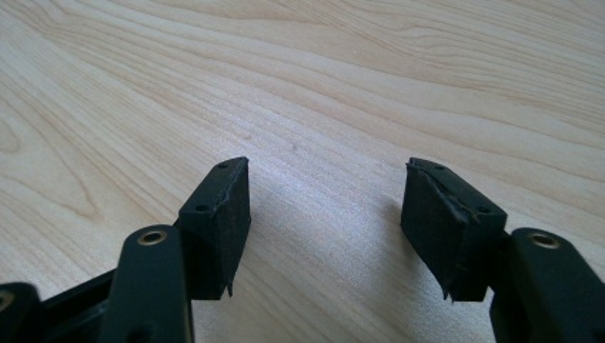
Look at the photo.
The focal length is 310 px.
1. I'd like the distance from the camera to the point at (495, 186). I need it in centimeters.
approx. 11.4 centimeters
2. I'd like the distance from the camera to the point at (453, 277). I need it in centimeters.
approx. 7.0 centimeters
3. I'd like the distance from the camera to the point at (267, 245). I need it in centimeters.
approx. 10.3 centimeters
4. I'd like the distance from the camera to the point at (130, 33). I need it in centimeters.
approx. 15.6 centimeters
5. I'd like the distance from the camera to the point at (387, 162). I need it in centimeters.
approx. 11.9 centimeters
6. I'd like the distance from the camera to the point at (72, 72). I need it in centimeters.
approx. 14.3 centimeters
